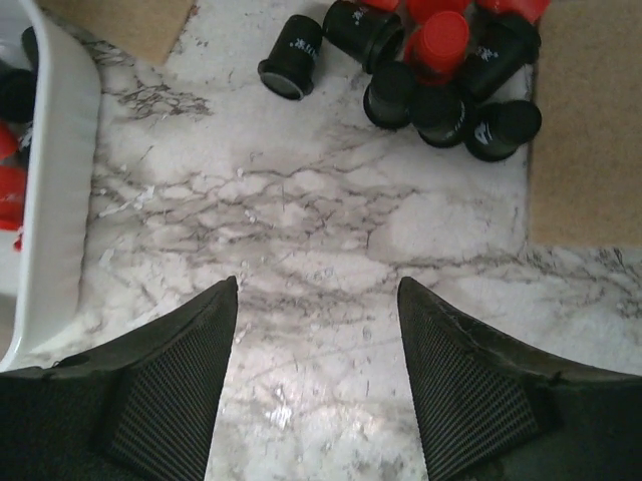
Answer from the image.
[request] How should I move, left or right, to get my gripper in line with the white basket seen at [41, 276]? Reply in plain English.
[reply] That's left.
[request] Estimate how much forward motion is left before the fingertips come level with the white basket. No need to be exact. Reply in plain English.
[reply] 2 inches more.
